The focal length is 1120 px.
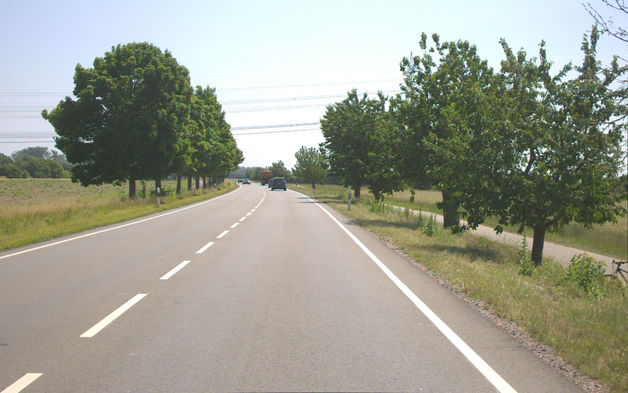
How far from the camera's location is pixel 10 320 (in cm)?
1180

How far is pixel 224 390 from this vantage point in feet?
26.4

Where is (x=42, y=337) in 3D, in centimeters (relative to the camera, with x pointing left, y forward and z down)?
(253, 1050, 135)

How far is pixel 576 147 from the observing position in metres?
24.4

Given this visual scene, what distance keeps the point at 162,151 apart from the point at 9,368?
5756 cm

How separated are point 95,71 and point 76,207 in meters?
28.9

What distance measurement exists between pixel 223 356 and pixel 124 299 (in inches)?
186

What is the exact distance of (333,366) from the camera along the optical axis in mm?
9208

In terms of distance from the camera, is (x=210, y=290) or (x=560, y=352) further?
(x=210, y=290)

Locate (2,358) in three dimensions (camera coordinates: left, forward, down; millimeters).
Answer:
(2583, 9354, 1371)

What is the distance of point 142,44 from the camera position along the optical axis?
224ft

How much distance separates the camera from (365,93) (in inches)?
2984

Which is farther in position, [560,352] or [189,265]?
[189,265]

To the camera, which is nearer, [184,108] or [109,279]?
[109,279]

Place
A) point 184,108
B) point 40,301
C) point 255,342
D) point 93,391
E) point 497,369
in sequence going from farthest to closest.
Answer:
point 184,108, point 40,301, point 255,342, point 497,369, point 93,391

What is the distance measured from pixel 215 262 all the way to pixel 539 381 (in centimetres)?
1171

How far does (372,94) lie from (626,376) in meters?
68.6

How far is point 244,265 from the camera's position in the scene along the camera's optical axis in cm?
1925

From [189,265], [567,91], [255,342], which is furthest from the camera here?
[567,91]

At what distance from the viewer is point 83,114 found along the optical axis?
65614 mm

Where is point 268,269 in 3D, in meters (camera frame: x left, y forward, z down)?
(0.72, 18.60, 1.27)

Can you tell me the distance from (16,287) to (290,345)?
6.29m

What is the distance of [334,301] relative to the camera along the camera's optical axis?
13.9 m
